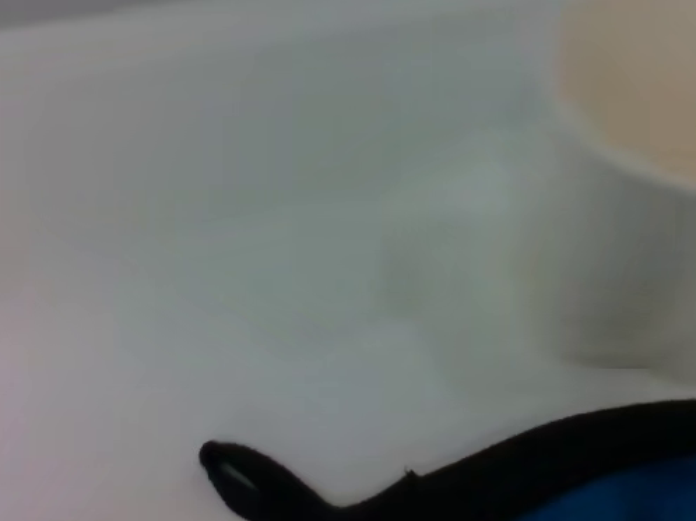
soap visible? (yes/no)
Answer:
no
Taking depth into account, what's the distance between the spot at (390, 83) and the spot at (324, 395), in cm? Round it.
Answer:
12
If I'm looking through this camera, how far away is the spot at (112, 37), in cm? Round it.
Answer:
30
